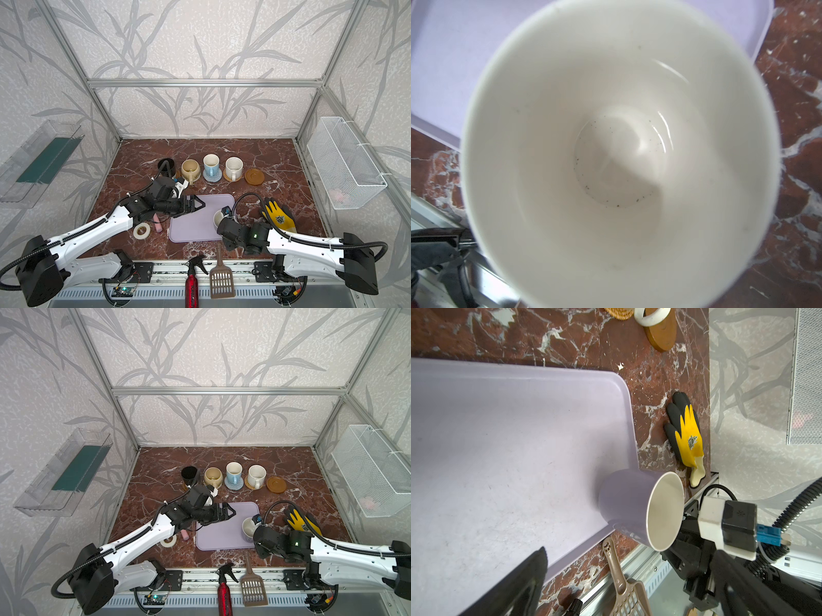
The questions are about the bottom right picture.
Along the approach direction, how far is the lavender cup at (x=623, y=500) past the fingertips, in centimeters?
10.6 cm

